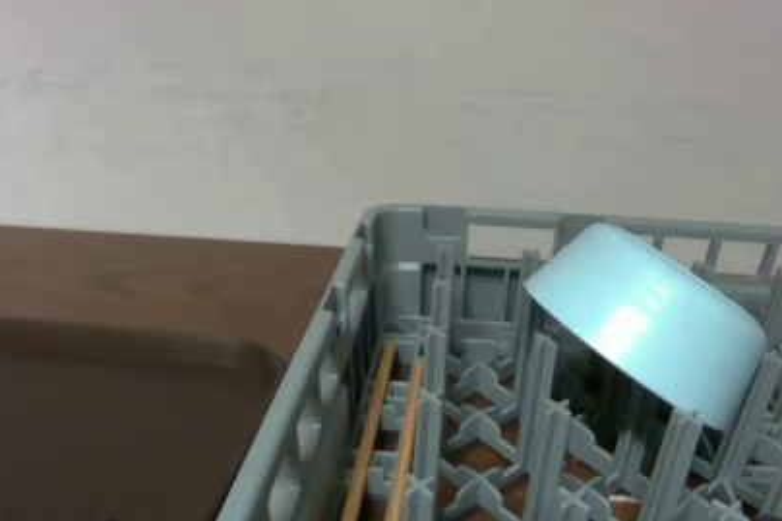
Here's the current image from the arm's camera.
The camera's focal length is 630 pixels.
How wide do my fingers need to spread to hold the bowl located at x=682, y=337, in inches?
2.0
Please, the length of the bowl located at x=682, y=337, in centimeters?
10.1
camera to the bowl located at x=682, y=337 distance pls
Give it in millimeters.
257
